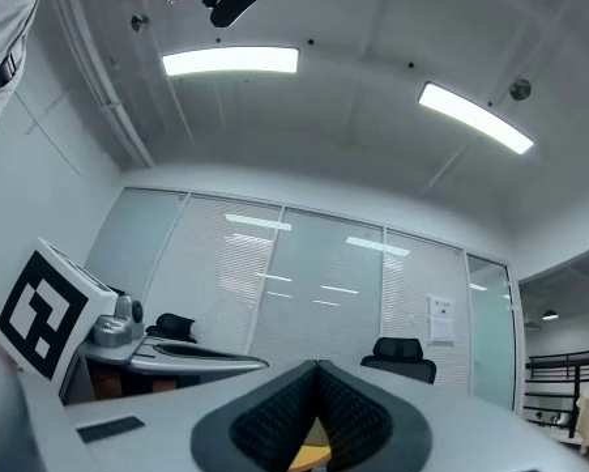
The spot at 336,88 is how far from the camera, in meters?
1.98 m, roughly.
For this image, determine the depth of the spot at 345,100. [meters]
Depth: 2.06 m.
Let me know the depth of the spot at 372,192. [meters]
2.16 m or so.
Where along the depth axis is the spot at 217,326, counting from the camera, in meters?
That's 1.45 m.
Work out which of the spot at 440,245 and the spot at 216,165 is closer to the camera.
The spot at 440,245, by the look of it.
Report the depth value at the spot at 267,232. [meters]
1.87 m, roughly.
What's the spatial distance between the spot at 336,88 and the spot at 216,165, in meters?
1.62 m or so.
